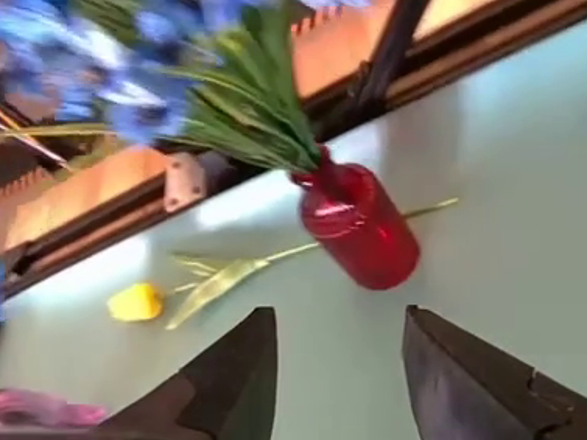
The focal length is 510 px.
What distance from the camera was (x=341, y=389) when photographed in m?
0.351

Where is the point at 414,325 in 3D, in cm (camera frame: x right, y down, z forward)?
(2.3, 2.1, 9.7)

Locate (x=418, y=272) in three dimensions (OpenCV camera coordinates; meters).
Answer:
(0.091, 0.039, 0.369)

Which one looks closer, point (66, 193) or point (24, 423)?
point (24, 423)

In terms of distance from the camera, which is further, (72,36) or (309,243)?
(309,243)

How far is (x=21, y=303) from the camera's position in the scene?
609 millimetres

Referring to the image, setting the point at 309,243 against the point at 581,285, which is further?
the point at 309,243

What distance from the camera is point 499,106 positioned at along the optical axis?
1.326 ft

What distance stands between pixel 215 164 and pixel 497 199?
263 mm

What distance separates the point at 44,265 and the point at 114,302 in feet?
0.609

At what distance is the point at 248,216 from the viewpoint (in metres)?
0.480

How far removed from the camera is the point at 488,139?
394 mm

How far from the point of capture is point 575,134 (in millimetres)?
363

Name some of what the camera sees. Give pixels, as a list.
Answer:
- dark red glass vase (357, 227)

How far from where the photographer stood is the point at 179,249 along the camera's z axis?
506 millimetres

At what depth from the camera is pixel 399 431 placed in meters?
0.317

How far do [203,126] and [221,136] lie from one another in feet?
0.047

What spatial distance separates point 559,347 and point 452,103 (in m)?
0.217
